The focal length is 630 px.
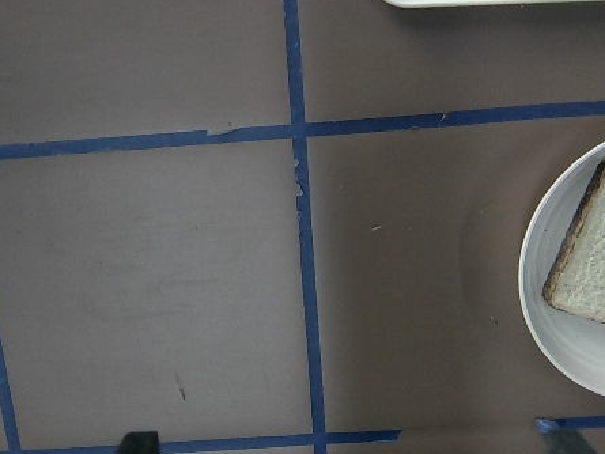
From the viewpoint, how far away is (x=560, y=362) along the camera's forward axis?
0.447 meters

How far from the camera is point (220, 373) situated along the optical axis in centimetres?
48.0

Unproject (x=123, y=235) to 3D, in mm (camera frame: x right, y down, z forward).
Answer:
(-131, 6, 458)

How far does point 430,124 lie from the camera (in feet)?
1.436

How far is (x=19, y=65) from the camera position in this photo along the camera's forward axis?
432mm

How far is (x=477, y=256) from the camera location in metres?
0.458

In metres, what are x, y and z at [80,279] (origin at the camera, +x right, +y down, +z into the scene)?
(-0.164, 0.039, 0.465)

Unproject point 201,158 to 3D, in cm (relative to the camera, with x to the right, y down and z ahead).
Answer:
(-7.1, -4.9, 44.5)

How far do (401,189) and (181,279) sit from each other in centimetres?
17.3

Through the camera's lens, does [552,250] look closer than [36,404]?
Yes

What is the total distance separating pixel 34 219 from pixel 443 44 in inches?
12.38

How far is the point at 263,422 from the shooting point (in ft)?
1.602

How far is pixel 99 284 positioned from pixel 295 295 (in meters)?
0.145

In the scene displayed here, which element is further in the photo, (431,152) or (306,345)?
(306,345)

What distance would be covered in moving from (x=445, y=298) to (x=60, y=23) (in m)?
0.332

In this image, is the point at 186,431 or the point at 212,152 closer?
the point at 212,152

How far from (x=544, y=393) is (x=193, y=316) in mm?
271

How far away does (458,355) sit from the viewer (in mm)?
474

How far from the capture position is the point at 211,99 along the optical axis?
43.6 cm

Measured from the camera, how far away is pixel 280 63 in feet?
1.411

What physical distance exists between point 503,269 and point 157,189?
0.257m
